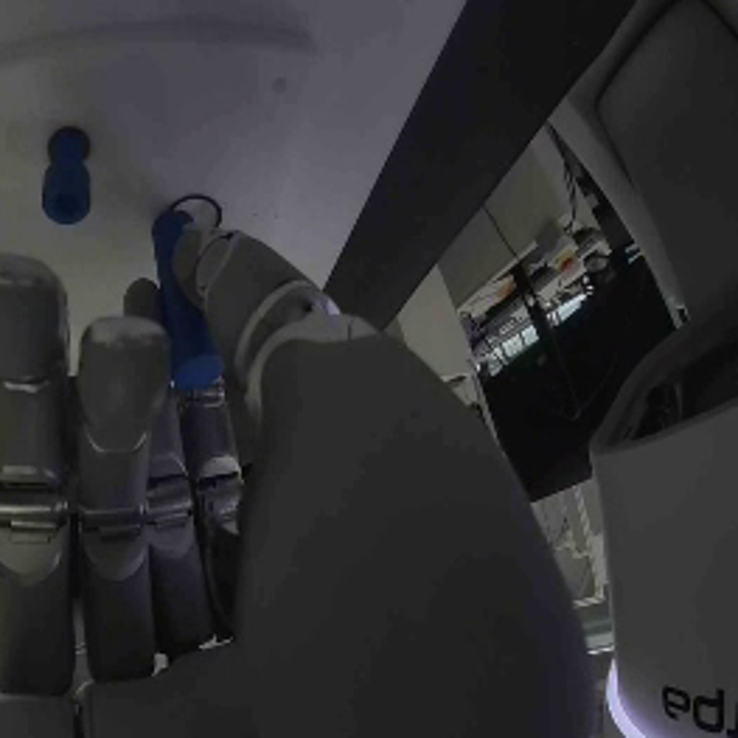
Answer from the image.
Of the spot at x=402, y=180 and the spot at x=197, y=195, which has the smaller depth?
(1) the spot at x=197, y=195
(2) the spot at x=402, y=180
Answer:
(1)
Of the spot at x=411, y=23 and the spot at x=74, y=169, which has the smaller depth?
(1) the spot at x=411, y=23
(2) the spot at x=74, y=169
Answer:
(2)
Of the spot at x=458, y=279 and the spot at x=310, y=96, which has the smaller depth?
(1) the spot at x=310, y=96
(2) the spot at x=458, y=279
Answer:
(1)
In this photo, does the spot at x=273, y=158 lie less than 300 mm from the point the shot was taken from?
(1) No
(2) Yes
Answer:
(2)
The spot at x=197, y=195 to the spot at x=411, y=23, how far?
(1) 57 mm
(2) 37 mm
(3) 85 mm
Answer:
(3)
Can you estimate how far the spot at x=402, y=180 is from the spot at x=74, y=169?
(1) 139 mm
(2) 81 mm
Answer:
(1)
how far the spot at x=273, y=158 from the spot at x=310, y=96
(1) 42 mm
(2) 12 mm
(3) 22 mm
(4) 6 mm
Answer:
(3)
